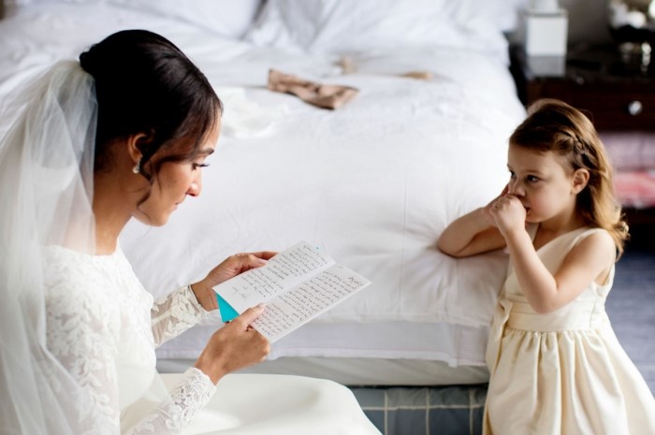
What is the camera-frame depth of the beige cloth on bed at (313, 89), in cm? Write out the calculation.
Edge pixels: (267, 79), (352, 99)
Physical size parallel to the image plane ~ 27.3 cm
Apparent size = sqrt((352 - 267)**2 + (99 - 79)**2) = 87 px
Focal length ~ 790 px
Depth = focal length * physical size / apparent size = 790 * 27.3 / 87 = 247.9 cm
